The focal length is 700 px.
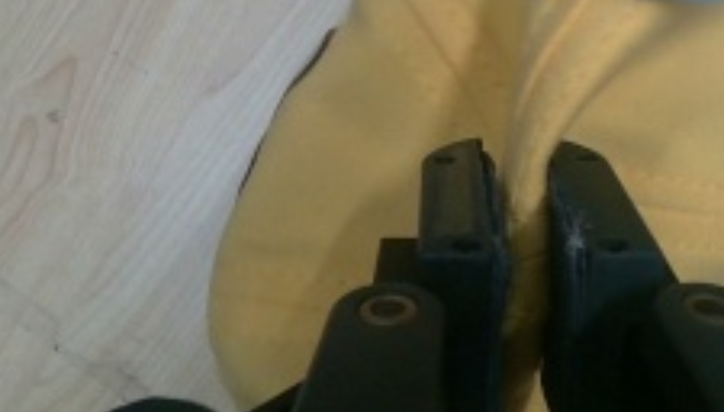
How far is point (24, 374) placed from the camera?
0.850ft

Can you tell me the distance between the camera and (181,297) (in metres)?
0.242

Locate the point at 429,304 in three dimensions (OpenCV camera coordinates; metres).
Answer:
(0.007, 0.010, 0.075)

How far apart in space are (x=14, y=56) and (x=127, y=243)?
78mm

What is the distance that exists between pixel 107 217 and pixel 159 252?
22 mm

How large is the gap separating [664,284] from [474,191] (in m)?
0.028

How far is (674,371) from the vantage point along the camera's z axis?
0.208 ft

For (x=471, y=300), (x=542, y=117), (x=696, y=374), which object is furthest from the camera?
(x=542, y=117)

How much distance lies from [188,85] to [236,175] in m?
0.035

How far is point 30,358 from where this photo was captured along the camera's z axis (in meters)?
0.258

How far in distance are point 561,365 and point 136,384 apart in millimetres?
197

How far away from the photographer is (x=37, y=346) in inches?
10.14

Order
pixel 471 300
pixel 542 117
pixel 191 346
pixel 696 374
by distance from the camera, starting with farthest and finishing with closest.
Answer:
pixel 191 346 → pixel 542 117 → pixel 471 300 → pixel 696 374

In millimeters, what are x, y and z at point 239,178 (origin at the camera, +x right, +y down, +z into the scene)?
(-39, -9, 235)

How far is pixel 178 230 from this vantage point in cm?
24.1

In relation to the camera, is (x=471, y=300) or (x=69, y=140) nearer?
(x=471, y=300)

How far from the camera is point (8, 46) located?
0.258 meters

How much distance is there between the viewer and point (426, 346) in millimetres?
69

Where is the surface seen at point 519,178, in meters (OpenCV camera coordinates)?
(0.023, -0.004, 0.099)

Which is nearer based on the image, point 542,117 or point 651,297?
point 651,297

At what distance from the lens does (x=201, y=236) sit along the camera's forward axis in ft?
0.785

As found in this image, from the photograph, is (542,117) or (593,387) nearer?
(593,387)

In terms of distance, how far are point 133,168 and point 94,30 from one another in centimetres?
5.0
